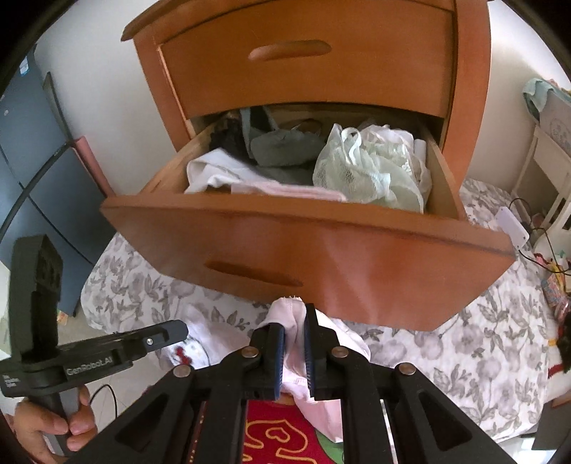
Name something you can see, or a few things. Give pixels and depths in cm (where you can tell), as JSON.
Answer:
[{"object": "grey floral bedsheet", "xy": [482, 339]}, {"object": "blue cabinet", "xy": [32, 171]}, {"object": "white cloth", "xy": [218, 175], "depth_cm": 22.3}, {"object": "wooden nightstand", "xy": [321, 54]}, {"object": "open drawer", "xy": [307, 246], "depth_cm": 13.3}]

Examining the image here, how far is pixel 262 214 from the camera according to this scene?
0.12 m

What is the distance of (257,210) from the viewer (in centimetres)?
12.2

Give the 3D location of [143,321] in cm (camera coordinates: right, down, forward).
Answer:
(-31.7, 15.2, 38.4)

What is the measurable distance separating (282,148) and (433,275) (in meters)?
0.22

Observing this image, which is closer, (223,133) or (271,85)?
(271,85)

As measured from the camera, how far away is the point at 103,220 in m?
1.12

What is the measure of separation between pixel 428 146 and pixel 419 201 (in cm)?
11.9

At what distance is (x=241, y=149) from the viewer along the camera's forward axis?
26.6cm

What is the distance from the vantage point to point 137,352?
0.11 m

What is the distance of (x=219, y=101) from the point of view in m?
0.25

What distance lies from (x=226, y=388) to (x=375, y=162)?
0.23 m

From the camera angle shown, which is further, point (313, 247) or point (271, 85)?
point (271, 85)

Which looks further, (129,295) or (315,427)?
(129,295)

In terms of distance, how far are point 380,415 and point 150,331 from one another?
0.538 ft

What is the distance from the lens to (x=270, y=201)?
124 millimetres

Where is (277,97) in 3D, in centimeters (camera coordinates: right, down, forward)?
(-1.5, -19.8, 23.3)

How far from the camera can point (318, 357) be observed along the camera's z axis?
7.7cm
